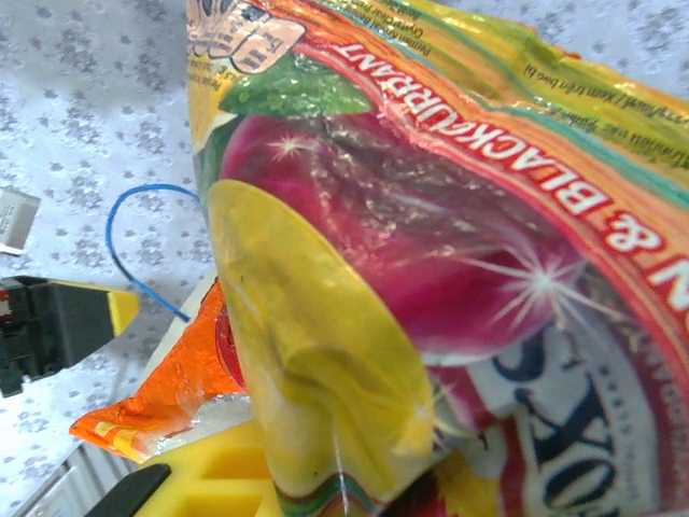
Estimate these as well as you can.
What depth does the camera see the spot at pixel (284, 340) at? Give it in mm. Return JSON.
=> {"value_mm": 60}
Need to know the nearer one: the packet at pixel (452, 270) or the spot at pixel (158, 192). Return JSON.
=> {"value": "packet at pixel (452, 270)"}
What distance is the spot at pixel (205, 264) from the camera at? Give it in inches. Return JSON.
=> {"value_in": 28.7}
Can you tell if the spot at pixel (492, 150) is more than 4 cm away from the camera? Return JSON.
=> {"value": true}
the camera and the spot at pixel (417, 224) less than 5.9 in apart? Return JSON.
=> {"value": true}
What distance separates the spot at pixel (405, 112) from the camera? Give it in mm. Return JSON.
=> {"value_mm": 72}
